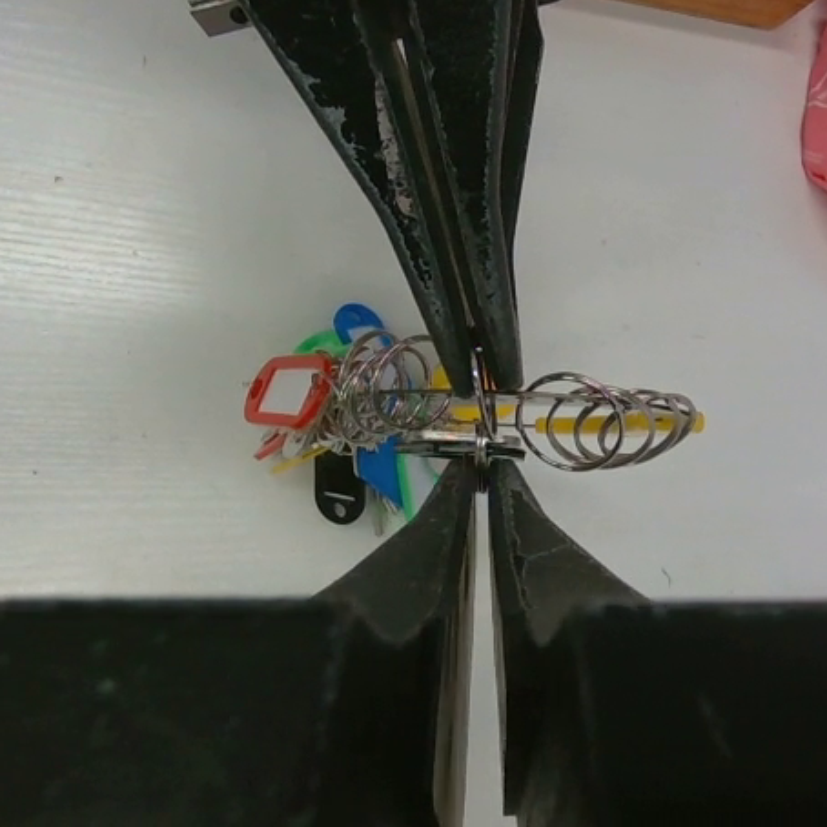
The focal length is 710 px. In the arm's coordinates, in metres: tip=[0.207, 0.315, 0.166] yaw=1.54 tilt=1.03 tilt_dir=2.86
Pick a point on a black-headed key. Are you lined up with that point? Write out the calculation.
Black-headed key: at (339, 498)
Spot straight below the gripper: (350, 466)
Offset right in the picture ≈ -0.002 m
Offset up in the picture ≈ -0.012 m
Picture right, in the arm's axes = (cos(yaw), sin(yaw)) = (cos(1.54), sin(1.54)) = (0.031, 1.000)
Picture up, in the arm's axes = (-sin(yaw), cos(yaw)) = (-1.000, 0.031)
Move = offset right * picture right + offset up * picture up = -0.002 * (0.031, 1.000) + (-0.012) * (-1.000, 0.031) = (0.012, -0.002) m
Goal = tip + move = (0.207, 0.315) + (0.012, -0.002) = (0.219, 0.313) m
Distance to move = sqrt(0.012^2 + (-0.002)^2) = 0.012 m
Lined up (within 0.02 m)? 0.012 < 0.02, so yes
